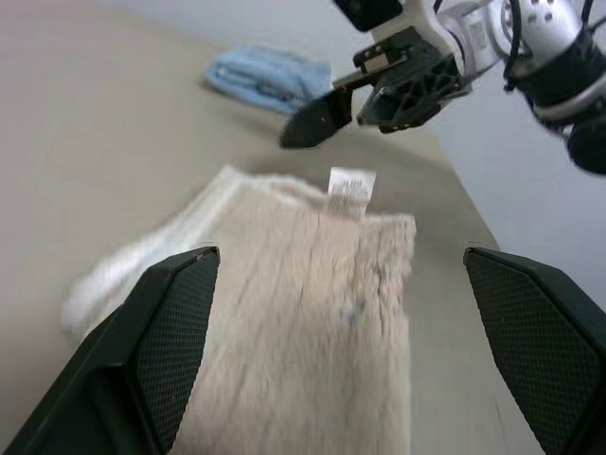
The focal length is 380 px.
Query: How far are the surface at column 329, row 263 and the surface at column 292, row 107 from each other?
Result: ~28.8 cm.
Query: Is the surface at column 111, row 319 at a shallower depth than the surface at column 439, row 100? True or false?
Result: True.
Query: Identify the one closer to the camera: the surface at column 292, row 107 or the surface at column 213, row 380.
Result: The surface at column 213, row 380.
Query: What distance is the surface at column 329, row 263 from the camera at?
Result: ~19.5 cm.
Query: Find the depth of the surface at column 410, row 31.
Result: ~23.2 cm.
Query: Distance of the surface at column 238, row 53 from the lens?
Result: ~43.1 cm.
